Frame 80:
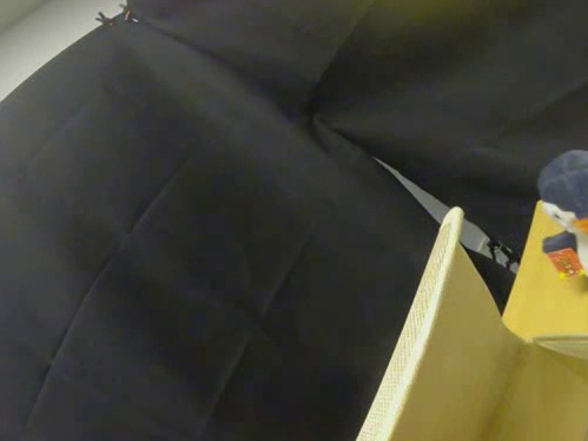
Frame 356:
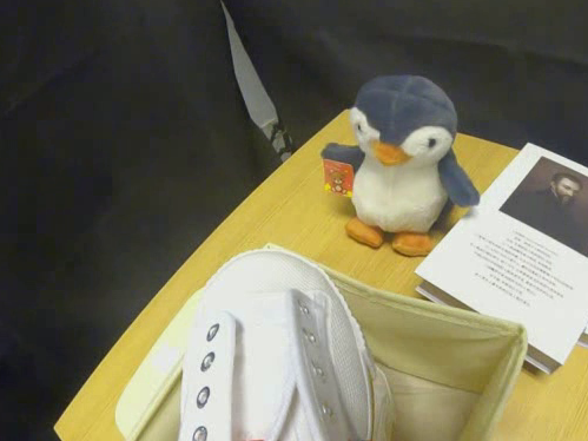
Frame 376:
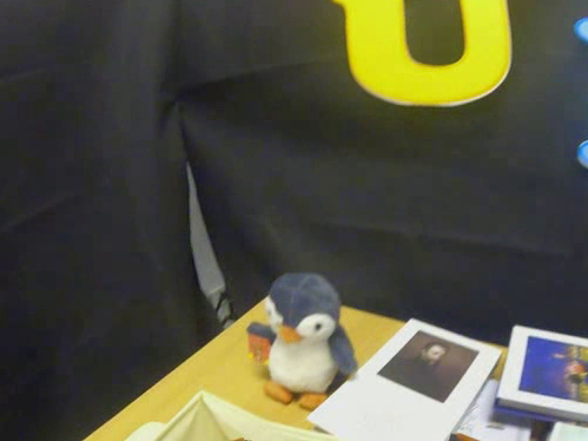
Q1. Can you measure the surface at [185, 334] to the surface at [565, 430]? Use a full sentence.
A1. From the surface at [185, 334] to the surface at [565, 430] it is 1087mm.

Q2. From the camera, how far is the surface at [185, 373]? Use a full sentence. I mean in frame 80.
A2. The estimated depth of the surface at [185, 373] from the camera is 742mm.

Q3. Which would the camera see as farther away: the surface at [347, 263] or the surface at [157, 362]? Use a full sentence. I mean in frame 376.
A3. When the surface at [347, 263] and the surface at [157, 362] are compared by camera distance, the farther is the surface at [157, 362].

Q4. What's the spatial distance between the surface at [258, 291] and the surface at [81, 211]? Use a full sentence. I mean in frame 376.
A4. The 3D distance between the surface at [258, 291] and the surface at [81, 211] comes to 548mm.

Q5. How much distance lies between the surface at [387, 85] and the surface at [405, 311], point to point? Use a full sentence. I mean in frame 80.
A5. From the surface at [387, 85] to the surface at [405, 311] it is 635mm.

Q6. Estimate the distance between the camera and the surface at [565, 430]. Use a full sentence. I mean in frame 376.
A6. The distance from the camera to the surface at [565, 430] is 312mm.

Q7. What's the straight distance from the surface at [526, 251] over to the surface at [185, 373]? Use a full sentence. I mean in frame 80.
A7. As the crow flies, the surface at [526, 251] to the surface at [185, 373] is 753mm.

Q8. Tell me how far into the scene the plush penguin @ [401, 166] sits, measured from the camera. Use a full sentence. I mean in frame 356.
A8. In camera coordinates, the plush penguin @ [401, 166] has a depth of 370mm.

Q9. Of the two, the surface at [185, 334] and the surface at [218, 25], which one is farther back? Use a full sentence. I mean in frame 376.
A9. Between the surface at [185, 334] and the surface at [218, 25], the object deeper in the scene is the surface at [185, 334].

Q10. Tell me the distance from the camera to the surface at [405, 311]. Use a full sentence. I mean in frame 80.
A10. The z-distance from the camera to the surface at [405, 311] is 929mm.

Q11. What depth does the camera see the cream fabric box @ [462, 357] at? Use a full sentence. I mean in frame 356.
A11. The cream fabric box @ [462, 357] appears at a camera distance of 241mm.

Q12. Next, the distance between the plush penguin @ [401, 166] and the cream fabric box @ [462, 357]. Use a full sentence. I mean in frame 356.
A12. The plush penguin @ [401, 166] and the cream fabric box @ [462, 357] are 217mm apart.

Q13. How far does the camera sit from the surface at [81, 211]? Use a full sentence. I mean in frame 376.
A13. The surface at [81, 211] lies at roughly 848mm from the camera.

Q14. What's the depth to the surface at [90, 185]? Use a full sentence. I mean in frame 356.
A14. The surface at [90, 185] is at a depth of 767mm.

